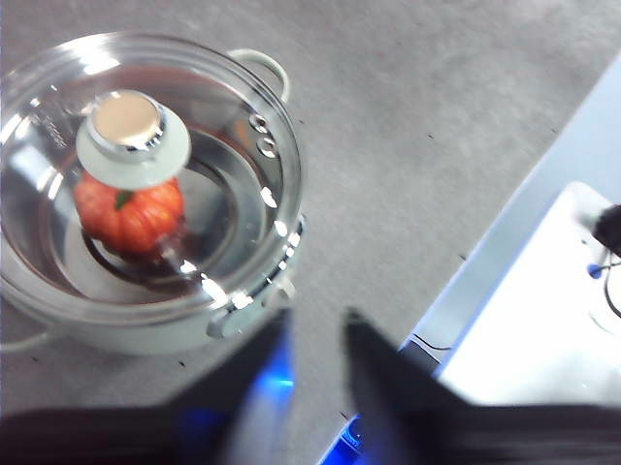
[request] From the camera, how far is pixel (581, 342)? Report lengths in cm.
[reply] 49.0
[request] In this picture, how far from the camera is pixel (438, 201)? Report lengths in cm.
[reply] 52.9
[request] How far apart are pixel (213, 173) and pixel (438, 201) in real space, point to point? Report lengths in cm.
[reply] 26.3
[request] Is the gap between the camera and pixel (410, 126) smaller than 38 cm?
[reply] nope
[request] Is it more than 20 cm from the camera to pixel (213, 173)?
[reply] yep
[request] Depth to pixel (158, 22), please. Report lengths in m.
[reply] 0.552
